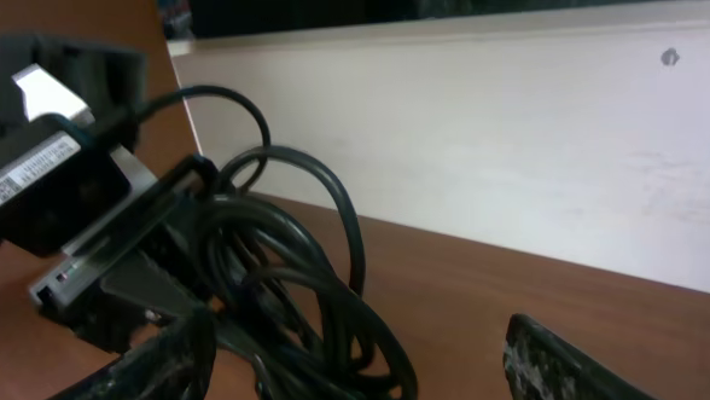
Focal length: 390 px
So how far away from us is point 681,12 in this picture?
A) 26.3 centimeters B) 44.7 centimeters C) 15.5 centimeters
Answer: B)
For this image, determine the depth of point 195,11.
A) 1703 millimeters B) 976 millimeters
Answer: B)
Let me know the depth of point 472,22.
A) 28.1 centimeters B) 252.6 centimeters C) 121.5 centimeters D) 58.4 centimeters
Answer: D)
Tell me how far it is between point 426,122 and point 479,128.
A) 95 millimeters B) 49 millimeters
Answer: A)
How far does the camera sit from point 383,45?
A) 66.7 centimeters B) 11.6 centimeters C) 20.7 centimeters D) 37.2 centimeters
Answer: A)
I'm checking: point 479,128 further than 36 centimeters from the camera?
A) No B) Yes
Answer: B)
